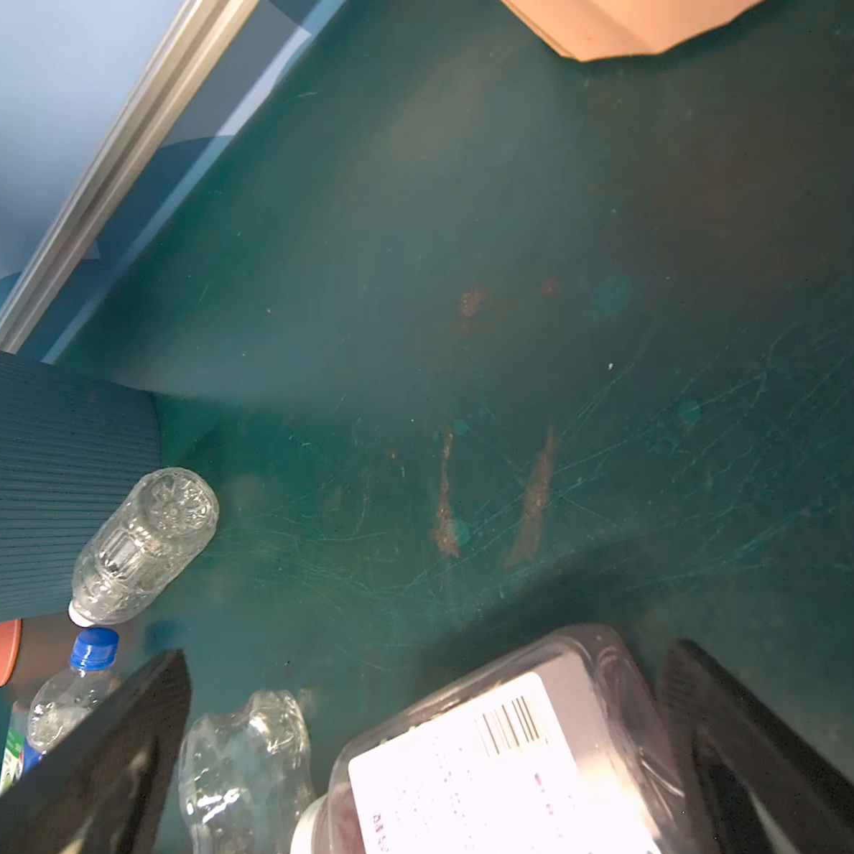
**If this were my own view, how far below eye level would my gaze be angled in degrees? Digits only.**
51

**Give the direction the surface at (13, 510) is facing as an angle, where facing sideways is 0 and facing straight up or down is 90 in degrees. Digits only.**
2

